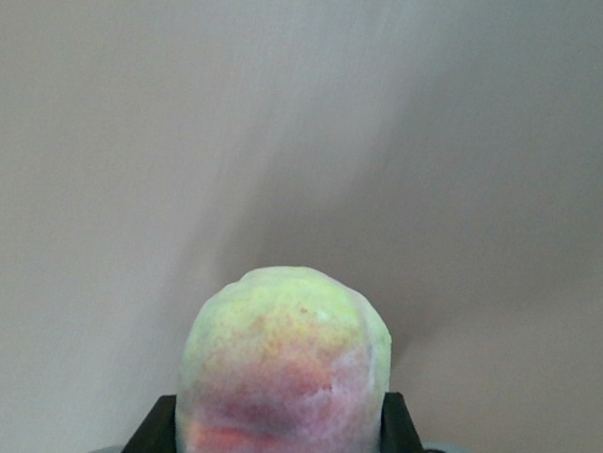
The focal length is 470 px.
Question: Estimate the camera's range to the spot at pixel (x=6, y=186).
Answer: 0.193 m

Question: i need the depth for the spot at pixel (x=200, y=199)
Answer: 0.193 m

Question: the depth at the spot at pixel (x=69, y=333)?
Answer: 0.196 m

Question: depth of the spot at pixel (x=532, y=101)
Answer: 0.187 m

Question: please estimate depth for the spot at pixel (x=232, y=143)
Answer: 0.192 m

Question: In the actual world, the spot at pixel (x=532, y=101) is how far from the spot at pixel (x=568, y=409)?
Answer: 0.129 m

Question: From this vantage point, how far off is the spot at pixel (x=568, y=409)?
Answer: 0.192 m

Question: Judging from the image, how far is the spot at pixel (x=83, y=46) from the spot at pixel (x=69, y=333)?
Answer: 0.117 m

